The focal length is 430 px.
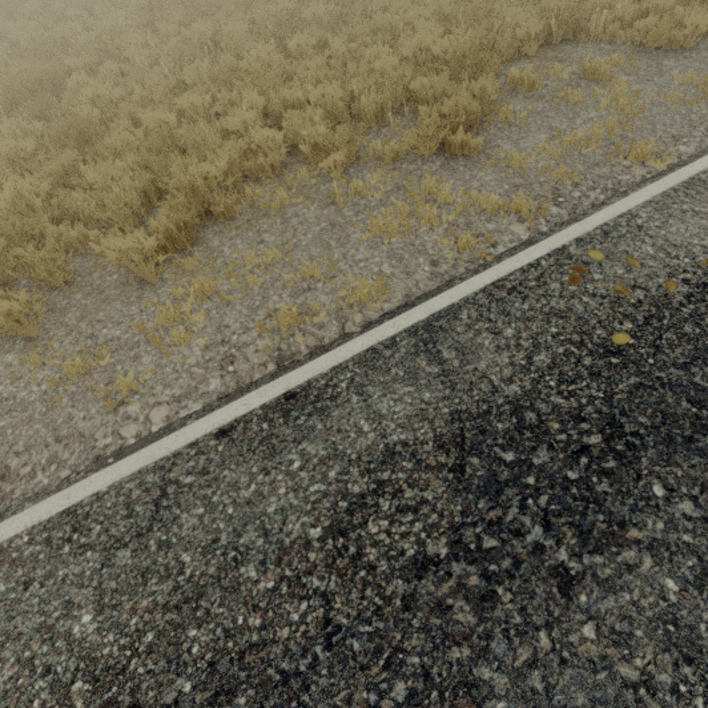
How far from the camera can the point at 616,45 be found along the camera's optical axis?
657 cm

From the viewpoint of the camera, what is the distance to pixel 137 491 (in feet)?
10.6

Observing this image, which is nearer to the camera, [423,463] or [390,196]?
[423,463]

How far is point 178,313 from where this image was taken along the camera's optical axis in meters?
4.34

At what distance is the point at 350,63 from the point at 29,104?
18.0ft

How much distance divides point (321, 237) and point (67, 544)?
3546mm

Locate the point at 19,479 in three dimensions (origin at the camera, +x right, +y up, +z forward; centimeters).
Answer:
(-268, -100, 359)

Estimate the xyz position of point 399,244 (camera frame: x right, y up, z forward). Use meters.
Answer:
(0.51, 1.21, 4.60)

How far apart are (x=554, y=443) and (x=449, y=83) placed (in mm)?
5197

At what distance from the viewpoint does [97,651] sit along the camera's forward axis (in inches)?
105

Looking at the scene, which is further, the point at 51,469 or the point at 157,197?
the point at 157,197

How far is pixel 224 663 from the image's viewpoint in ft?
8.32

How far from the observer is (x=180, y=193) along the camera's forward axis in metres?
4.72

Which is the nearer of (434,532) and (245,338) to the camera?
(434,532)

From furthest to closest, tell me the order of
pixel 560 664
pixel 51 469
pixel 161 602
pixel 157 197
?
pixel 157 197 → pixel 51 469 → pixel 161 602 → pixel 560 664

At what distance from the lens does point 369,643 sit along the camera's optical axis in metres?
2.48

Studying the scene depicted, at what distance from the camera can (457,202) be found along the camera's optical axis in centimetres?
487

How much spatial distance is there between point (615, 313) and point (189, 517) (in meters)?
3.68

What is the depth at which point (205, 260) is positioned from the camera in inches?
191

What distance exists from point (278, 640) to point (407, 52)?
25.7 feet

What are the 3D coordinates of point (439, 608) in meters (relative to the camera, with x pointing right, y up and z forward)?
(0.50, -1.46, 2.51)

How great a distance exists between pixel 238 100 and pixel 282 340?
4.83 meters

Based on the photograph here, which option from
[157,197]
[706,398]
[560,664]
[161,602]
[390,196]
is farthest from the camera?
[157,197]
